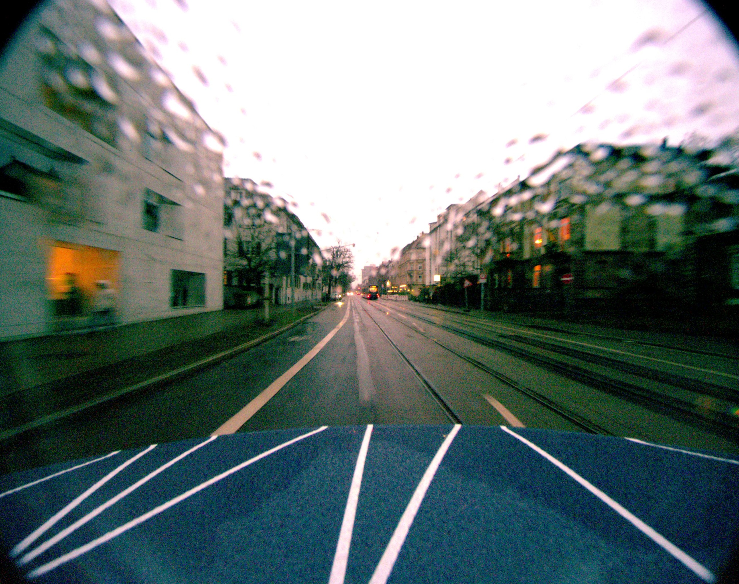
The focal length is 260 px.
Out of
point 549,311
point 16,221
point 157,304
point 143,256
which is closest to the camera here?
point 16,221

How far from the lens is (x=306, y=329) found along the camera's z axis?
12.0m

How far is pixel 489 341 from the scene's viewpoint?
907 centimetres

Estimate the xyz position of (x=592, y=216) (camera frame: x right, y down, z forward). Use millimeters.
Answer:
(17807, -6286, 20840)

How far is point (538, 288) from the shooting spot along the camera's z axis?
25.4m

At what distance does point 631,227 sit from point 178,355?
100 feet

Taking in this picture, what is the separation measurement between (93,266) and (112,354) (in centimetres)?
635

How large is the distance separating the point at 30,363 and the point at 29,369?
0.76m

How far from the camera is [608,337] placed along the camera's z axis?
1048 centimetres

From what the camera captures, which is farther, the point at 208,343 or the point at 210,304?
the point at 210,304

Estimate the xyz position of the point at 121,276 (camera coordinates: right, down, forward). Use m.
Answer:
(-10.33, -0.78, 10.77)

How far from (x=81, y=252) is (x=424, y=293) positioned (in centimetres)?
3871

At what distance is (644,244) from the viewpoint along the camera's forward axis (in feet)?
69.4

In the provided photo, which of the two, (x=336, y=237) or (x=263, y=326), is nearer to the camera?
(x=263, y=326)

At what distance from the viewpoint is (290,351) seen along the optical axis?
7.63 meters

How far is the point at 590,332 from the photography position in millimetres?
11691

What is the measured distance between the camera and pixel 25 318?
7.62 meters

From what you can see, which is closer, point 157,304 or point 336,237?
point 157,304

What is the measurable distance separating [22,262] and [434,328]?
14.1 meters

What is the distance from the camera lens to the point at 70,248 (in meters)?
9.02

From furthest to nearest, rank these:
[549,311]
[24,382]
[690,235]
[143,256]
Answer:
[549,311] → [690,235] → [143,256] → [24,382]

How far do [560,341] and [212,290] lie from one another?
1950cm

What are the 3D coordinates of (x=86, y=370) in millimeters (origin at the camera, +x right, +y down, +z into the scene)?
(-6001, 1597, 5476)
